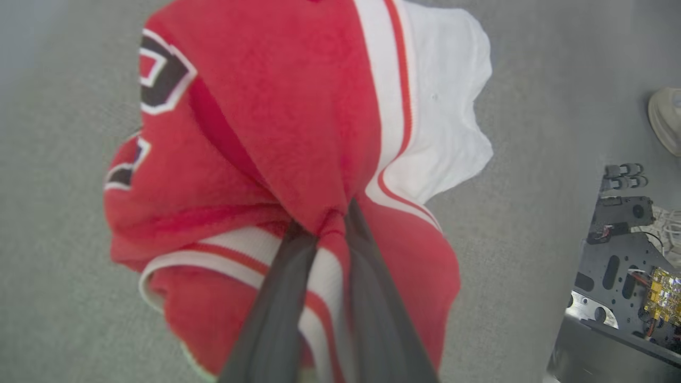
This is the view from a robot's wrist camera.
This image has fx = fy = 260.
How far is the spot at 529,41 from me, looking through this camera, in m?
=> 0.235 m
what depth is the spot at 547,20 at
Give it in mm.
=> 243 mm
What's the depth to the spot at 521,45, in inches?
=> 9.1 in
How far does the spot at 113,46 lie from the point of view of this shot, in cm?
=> 19.8 cm
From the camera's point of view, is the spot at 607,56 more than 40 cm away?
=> no
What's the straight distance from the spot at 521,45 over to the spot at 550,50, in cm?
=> 3.3 cm
